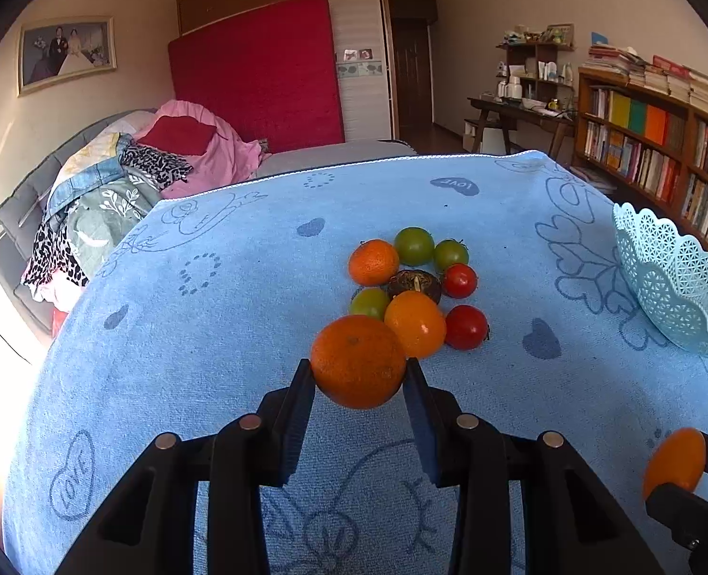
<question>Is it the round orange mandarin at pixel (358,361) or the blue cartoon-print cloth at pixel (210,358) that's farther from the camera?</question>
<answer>blue cartoon-print cloth</answer>
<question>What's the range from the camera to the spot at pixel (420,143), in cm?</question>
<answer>352.1</answer>
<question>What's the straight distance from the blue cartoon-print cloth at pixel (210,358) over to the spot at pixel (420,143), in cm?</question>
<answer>400.8</answer>
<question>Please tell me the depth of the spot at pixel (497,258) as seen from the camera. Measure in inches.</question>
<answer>9.8</answer>
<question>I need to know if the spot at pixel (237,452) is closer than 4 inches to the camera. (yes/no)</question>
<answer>yes</answer>
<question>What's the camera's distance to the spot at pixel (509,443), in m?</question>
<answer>0.068</answer>
